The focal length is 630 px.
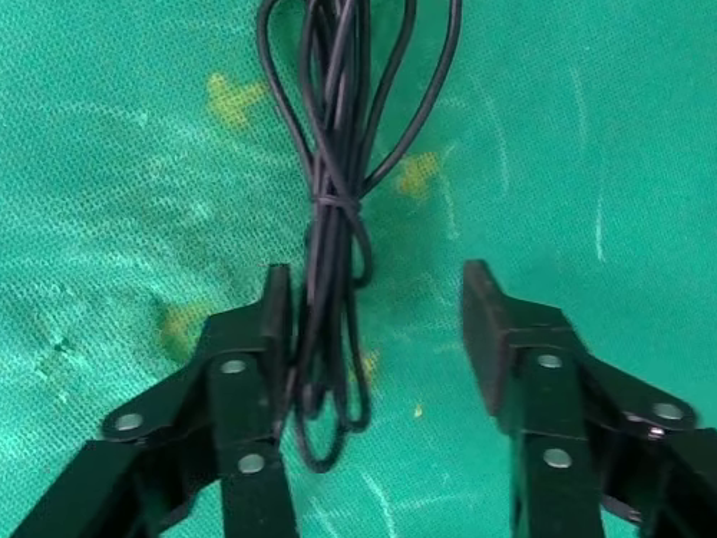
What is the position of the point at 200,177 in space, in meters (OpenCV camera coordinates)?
(-0.039, -0.022, 0.153)

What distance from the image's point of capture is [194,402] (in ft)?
0.364

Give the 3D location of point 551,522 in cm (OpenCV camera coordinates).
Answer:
(2.6, 3.4, 8.5)

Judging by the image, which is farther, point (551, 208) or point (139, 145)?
point (551, 208)

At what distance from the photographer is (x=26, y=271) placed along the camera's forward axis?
5.57 inches

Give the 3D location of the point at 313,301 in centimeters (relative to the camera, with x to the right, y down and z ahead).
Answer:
(-1.1, 0.8, 15.4)

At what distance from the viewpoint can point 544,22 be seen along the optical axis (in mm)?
184

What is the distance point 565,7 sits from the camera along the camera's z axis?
18.6 cm

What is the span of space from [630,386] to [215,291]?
0.098 metres

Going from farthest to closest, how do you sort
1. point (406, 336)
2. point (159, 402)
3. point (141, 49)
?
point (406, 336) → point (141, 49) → point (159, 402)

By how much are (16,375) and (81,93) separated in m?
0.067

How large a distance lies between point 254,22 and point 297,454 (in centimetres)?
11.7

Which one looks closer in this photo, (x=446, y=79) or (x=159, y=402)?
(x=159, y=402)

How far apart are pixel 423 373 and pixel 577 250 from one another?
65 mm

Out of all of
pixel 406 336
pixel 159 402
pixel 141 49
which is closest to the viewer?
pixel 159 402

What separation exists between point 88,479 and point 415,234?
0.380 ft

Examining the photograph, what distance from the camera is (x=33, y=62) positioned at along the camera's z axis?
0.437ft

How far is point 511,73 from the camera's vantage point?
183 millimetres

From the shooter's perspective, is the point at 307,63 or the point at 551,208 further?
the point at 551,208

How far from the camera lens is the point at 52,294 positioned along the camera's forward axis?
0.145 m

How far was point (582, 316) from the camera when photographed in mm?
213

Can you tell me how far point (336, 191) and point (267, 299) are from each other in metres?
0.032

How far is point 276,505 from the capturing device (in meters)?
0.086
